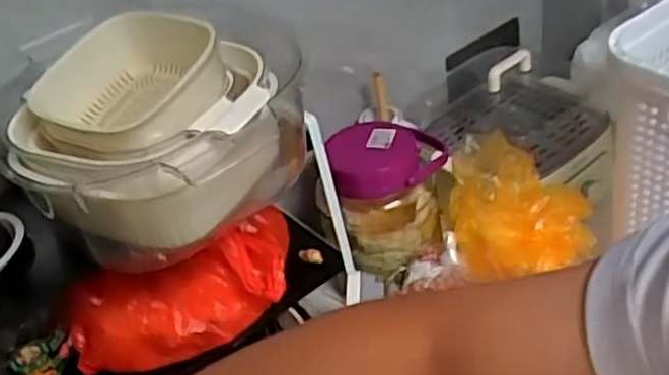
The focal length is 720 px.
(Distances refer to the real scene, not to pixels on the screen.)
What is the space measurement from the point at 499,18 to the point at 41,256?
2.611ft

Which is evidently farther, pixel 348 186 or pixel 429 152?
pixel 429 152

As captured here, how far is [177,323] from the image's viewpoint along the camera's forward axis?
28.44 inches

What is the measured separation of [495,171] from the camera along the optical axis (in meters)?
0.83

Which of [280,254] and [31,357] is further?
[280,254]

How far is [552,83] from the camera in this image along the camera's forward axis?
1.11m

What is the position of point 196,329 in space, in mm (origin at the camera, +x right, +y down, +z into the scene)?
(-141, 145, 728)

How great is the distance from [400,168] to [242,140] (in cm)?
36.5

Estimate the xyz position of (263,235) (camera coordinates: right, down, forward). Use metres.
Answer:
(-0.080, 0.054, 0.804)

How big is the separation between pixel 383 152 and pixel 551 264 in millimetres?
238

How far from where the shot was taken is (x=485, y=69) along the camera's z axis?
43.55 inches

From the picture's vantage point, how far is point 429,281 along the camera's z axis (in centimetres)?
84.6

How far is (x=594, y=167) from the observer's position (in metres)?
0.99

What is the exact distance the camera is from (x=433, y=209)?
0.90 metres

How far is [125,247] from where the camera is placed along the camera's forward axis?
0.61 meters

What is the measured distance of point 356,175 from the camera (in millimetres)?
847

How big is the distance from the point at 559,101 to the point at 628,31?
13.10 inches

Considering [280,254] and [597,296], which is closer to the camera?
[597,296]

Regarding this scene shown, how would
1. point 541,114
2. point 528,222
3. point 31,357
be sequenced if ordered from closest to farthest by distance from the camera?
point 31,357 < point 528,222 < point 541,114

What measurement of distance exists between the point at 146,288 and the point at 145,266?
0.14 meters

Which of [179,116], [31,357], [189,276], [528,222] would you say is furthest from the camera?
[528,222]

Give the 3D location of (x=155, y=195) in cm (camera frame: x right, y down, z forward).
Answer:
(-13.9, 0.6, 55.4)

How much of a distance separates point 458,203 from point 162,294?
0.37 metres
